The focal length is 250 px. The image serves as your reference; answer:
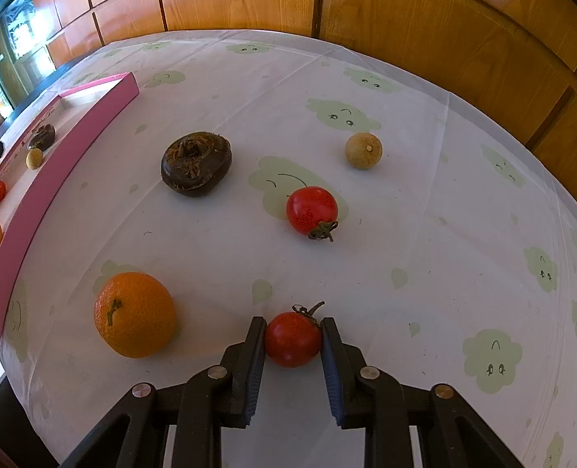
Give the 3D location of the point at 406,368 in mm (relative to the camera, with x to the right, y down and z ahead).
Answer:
(64, 70, 109)

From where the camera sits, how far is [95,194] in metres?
0.152

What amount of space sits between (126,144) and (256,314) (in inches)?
7.19

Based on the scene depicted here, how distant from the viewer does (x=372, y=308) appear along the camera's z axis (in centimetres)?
12.5

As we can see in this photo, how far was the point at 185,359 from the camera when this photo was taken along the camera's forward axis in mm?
107

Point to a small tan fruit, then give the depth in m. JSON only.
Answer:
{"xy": [363, 151], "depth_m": 0.157}

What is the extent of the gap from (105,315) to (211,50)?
353 mm

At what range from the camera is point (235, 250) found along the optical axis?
0.452 ft

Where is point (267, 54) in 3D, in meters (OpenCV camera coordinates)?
(-0.027, -0.229, 0.260)

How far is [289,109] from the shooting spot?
200 mm

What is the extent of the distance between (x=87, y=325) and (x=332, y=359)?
0.141 meters

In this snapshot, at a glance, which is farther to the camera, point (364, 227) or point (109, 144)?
point (109, 144)

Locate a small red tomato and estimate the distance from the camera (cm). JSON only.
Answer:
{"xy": [292, 339], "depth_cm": 9.9}

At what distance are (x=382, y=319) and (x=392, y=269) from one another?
3.1 cm

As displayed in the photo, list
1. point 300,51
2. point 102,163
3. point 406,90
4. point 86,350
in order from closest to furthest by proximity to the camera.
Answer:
1. point 86,350
2. point 102,163
3. point 406,90
4. point 300,51

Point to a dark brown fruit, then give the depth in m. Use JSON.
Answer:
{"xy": [196, 164], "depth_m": 0.139}

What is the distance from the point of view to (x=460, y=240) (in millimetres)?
148

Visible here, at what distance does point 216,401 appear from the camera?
0.062 m

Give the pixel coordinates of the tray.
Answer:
(68, 132)

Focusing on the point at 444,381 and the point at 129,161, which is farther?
the point at 129,161

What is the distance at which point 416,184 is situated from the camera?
0.552 feet
